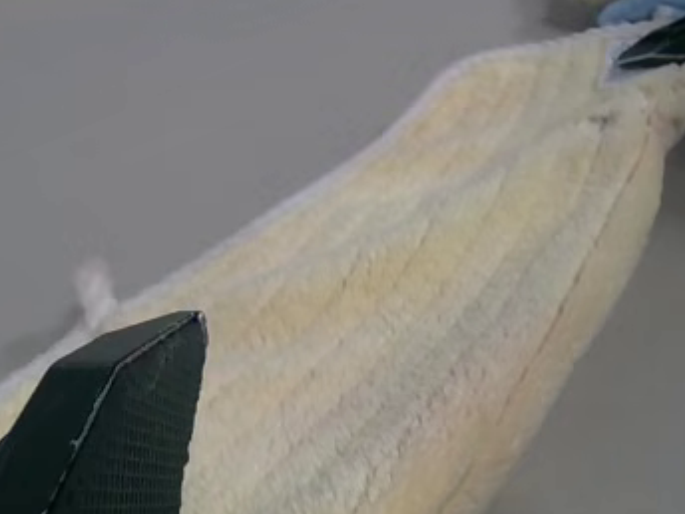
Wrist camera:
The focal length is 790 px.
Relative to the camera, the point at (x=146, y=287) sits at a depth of 0.24 meters.
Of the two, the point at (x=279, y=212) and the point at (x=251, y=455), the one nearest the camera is the point at (x=251, y=455).
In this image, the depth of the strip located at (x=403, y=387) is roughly 0.18 meters.
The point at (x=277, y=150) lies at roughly 0.33 meters from the camera.
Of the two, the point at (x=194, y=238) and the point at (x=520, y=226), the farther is the point at (x=194, y=238).
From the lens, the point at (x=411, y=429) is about 0.17 meters away.
